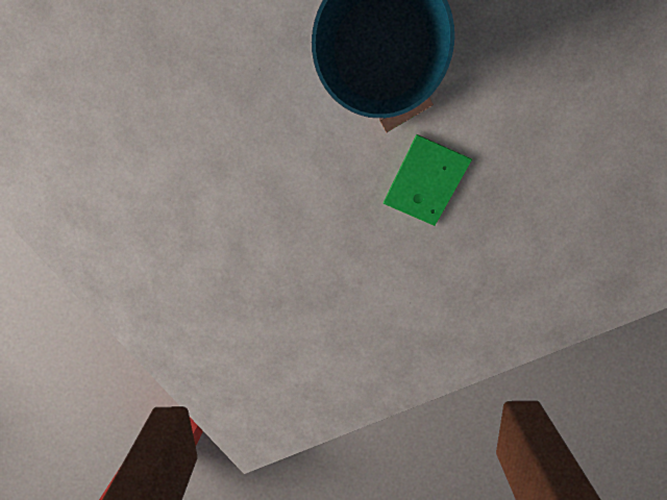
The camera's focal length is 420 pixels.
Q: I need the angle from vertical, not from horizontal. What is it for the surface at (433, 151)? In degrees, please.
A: 90
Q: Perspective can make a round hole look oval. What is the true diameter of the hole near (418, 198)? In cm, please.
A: 1.4
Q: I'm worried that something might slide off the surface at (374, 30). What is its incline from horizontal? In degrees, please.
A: 0
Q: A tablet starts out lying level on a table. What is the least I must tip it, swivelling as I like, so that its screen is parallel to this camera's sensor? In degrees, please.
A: 24
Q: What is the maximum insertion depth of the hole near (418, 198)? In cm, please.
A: 0.3
